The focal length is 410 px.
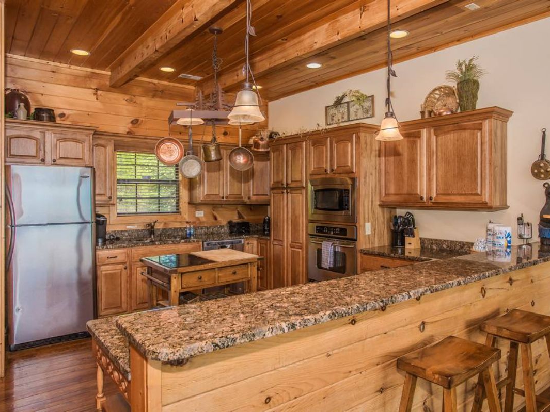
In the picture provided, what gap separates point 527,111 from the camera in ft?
10.8

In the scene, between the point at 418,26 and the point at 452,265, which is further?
the point at 418,26

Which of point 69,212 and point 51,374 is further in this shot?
point 69,212

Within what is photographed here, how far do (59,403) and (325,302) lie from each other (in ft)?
7.71

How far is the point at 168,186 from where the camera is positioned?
17.8ft

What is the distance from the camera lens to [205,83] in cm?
535

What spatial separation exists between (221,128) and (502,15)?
3759mm

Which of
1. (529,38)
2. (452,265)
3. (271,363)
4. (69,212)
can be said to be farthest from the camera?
(69,212)

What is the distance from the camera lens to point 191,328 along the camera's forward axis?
124 centimetres

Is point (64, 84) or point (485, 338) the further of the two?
point (64, 84)

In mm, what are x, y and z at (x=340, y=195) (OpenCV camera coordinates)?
(680, -107, 4195)

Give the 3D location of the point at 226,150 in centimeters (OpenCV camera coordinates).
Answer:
(-65, -76, 556)

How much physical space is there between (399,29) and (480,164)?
4.31ft

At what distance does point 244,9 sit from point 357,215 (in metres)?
2.12

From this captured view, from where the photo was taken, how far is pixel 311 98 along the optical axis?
211 inches

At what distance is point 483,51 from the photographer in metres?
3.55

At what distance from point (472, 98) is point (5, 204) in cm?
420

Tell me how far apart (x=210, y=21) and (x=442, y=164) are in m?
2.34

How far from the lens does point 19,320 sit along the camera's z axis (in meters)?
3.80

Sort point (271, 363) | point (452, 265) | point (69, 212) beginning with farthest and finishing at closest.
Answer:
point (69, 212), point (452, 265), point (271, 363)

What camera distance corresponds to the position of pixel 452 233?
3.85 m

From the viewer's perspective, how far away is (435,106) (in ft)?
12.4

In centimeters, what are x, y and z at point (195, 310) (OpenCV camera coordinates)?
(-28, 37, 144)
